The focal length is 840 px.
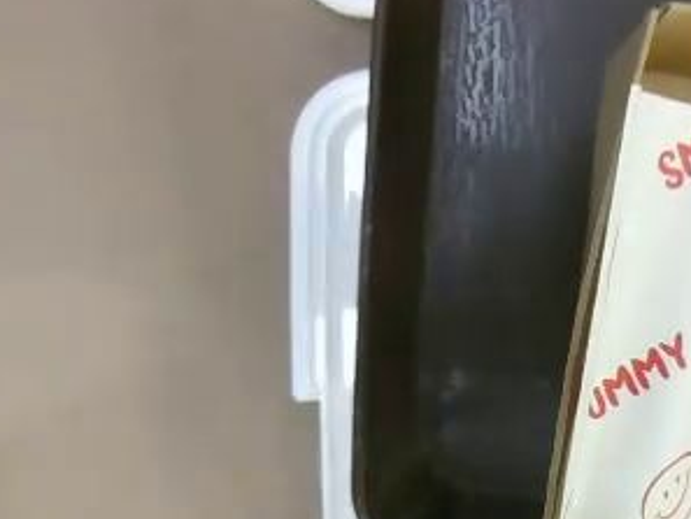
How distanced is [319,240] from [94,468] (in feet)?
0.693

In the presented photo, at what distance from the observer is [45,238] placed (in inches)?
19.62

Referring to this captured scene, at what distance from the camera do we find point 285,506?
0.502 m

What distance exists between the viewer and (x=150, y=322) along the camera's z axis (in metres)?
0.497

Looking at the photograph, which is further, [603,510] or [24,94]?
[24,94]

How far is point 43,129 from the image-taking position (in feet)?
1.608

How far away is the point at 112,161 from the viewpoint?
48.8 cm

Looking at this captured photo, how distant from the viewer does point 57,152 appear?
0.491m

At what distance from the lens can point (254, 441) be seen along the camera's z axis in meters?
0.499

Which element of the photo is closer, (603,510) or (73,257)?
(603,510)

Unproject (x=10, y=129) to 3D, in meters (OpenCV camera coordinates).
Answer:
(-0.208, -0.084, 0.493)

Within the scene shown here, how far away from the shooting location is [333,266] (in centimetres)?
46.8

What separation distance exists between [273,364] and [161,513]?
12.5 cm

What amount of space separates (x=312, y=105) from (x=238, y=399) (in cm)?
17.7

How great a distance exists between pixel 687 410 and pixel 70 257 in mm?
421

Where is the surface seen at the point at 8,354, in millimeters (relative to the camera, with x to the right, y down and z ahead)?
(-218, 54, 511)

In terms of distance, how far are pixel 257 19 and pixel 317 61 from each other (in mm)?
43

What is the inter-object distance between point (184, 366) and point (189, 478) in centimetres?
7.1

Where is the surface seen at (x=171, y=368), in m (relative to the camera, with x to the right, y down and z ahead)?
(-0.106, 0.063, 0.499)

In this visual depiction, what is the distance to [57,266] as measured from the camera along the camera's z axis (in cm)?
50.0
